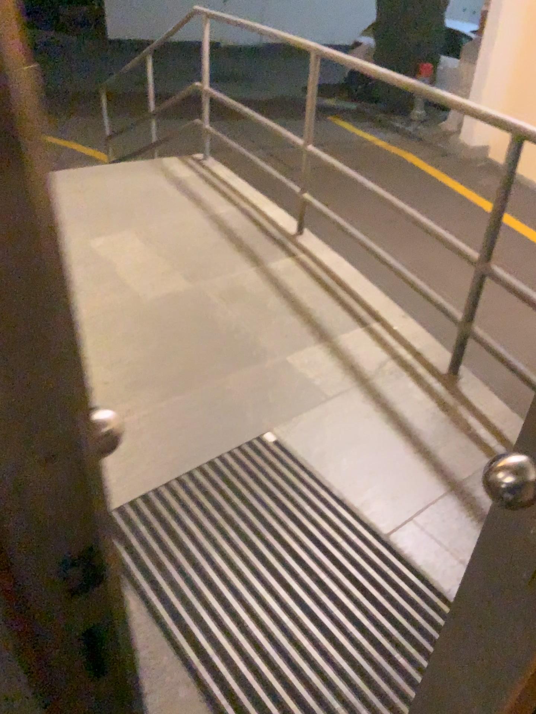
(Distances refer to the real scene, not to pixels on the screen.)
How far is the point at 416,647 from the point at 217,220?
8.45ft

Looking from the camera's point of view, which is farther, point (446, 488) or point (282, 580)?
point (446, 488)

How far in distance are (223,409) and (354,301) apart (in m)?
0.95

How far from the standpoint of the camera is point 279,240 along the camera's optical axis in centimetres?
327

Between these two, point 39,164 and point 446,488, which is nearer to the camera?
point 39,164

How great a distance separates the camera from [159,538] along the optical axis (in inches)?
64.7

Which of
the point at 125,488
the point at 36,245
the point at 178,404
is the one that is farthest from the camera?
the point at 178,404

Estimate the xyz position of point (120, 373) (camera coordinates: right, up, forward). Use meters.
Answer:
(-0.54, -0.09, 2.21)

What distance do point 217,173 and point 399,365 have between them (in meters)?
2.28

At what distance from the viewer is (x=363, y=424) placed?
207 centimetres

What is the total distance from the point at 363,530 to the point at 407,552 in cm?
13

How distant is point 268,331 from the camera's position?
252 cm

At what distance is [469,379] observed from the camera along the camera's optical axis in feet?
7.67

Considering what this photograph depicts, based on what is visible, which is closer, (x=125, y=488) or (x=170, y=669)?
(x=170, y=669)

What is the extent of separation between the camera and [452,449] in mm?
1987

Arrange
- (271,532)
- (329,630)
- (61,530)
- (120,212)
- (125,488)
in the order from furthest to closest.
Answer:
(120,212) → (125,488) → (271,532) → (329,630) → (61,530)

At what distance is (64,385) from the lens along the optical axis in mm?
317

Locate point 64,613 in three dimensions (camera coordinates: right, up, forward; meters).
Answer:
(-0.14, -0.18, 0.41)

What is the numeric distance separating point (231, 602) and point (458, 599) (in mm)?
896

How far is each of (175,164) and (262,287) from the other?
180cm

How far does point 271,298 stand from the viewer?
2.75m

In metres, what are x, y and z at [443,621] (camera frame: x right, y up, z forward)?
(0.23, -0.36, 0.79)

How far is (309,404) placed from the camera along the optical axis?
2.15 metres
